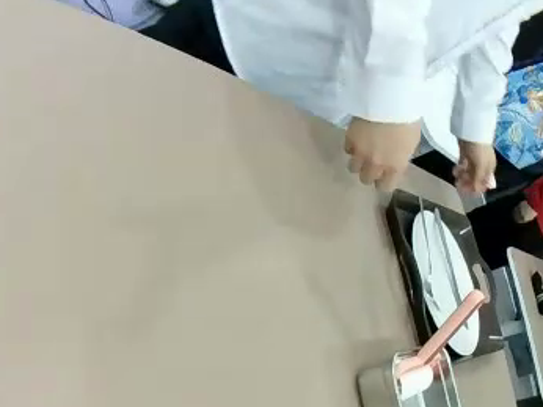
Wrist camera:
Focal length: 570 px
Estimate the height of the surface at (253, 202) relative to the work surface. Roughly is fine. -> 0 millimeters
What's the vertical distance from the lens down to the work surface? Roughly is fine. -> 337 millimeters
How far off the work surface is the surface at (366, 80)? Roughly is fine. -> 138 millimeters
